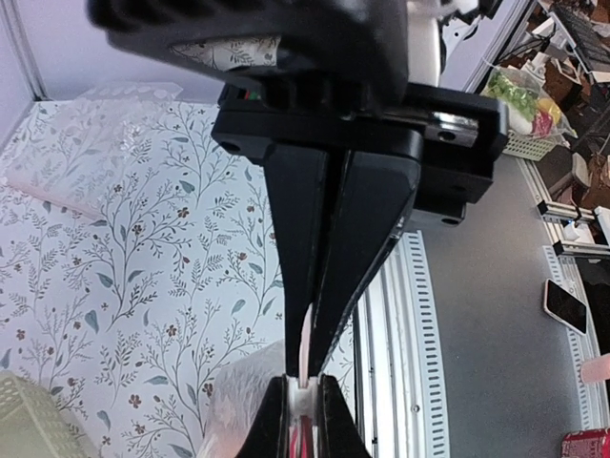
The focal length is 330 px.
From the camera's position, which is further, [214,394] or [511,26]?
[511,26]

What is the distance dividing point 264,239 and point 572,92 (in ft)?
12.438

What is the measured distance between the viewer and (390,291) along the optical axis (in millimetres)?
463

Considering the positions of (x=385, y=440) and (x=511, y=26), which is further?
(x=511, y=26)

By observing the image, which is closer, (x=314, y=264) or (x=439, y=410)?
(x=314, y=264)

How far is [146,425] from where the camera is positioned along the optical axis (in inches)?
12.21

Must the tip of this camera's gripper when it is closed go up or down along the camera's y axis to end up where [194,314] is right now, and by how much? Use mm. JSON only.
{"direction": "down", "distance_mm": 65}

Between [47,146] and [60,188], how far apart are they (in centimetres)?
13.1

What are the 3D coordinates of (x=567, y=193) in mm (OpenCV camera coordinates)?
(1153, -136, 1083)

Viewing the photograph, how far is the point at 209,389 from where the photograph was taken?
0.351 metres

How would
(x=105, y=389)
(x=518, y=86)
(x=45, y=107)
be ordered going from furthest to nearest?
(x=518, y=86) → (x=45, y=107) → (x=105, y=389)

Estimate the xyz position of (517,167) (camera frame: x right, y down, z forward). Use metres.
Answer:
(0.556, -0.147, 0.706)

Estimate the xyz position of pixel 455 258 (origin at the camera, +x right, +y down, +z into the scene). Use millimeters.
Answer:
(264, 58, 517)

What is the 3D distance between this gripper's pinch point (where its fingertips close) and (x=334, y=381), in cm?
1.3

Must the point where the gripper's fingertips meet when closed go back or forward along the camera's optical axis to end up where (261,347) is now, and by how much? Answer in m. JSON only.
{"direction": "forward", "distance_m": 0.298}

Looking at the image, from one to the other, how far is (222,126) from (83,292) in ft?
1.345

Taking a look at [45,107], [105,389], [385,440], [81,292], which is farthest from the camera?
[45,107]

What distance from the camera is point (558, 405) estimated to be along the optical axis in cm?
39.5

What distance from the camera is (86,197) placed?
44.9 centimetres

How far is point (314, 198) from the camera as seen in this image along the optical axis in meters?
0.094

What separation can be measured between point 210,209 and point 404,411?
1.330ft

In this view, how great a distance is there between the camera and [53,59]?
0.525m

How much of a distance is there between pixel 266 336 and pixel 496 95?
29.00 inches

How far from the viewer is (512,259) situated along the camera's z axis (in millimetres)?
542

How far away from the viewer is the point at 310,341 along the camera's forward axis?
10.2 cm

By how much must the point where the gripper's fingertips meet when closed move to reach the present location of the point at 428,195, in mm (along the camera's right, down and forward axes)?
(52, -64, 33)

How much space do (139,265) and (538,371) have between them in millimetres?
672
